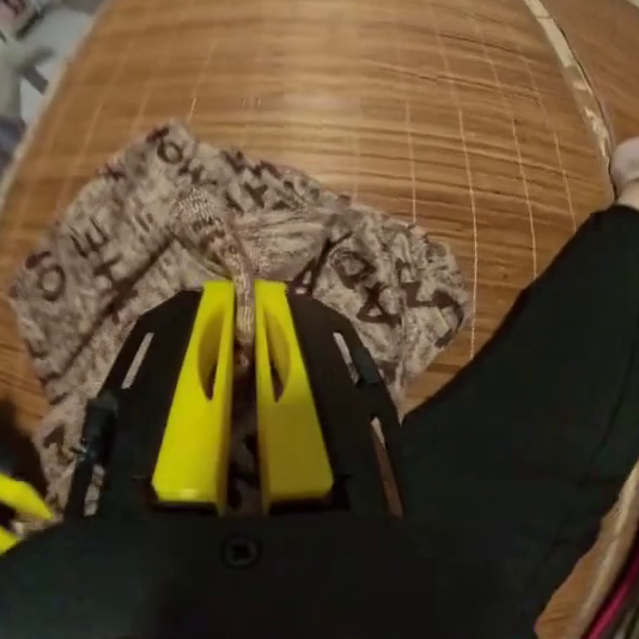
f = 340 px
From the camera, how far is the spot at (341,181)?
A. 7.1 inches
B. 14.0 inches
B

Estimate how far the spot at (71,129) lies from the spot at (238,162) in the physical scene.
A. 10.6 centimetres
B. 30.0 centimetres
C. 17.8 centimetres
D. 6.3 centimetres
B

